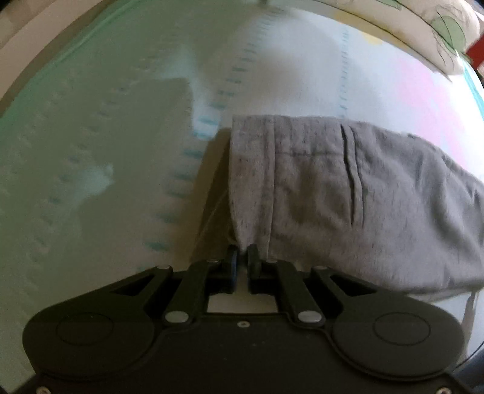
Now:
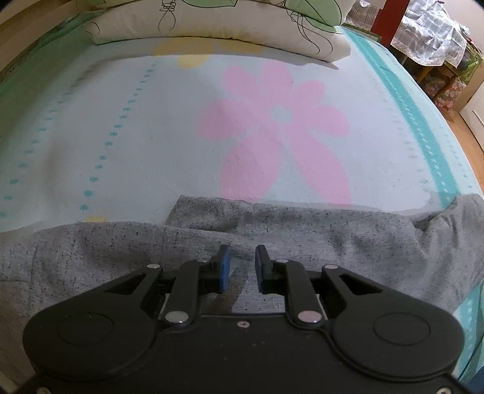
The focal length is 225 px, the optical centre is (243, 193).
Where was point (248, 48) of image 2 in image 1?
[400, 44]
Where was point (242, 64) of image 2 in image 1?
[403, 56]
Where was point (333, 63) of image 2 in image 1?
[449, 76]
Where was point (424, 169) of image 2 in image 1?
out of view
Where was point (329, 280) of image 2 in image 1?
on the gripper
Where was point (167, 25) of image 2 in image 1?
[343, 0]
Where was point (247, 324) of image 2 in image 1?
on the gripper
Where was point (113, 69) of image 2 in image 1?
[307, 18]
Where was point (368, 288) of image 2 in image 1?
on the gripper
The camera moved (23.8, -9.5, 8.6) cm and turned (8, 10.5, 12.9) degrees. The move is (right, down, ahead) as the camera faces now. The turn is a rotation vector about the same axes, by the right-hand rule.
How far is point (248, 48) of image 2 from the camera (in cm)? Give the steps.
Same point in image 1: (400, 44)
Lens distortion: too large to triangulate
Depth ≈ 42.2 cm
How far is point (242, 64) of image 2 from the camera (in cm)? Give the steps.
Same point in image 1: (403, 56)
Lens distortion: too large to triangulate
Depth ≈ 38.3 cm
